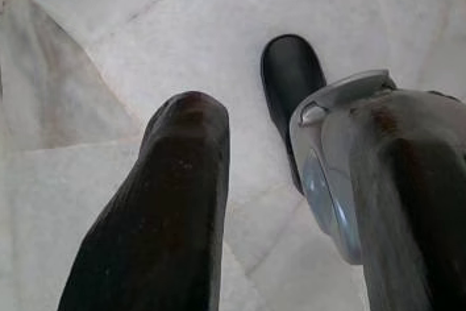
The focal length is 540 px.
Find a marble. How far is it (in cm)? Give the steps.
Location: (58, 104)
Edges: (5, 114), (85, 54)
Size in pixels = √((85 − 5)² + (114 − 54)²) = 100 px
Real size ≈ 12.6 cm
Distance = focal length × real size ÷ size in pixels = 540 × 12.6 ÷ 100 = 68.0 cm
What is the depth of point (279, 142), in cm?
64.4
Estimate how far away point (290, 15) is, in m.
0.629
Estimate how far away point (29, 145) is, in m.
0.658
